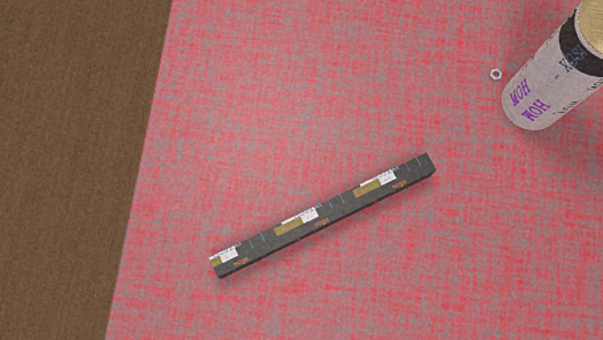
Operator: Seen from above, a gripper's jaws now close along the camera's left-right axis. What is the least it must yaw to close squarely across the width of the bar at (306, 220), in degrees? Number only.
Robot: 59
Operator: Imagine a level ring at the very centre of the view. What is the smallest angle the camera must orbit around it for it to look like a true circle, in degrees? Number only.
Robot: 17
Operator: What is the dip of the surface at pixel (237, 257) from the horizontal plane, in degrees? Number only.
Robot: 0
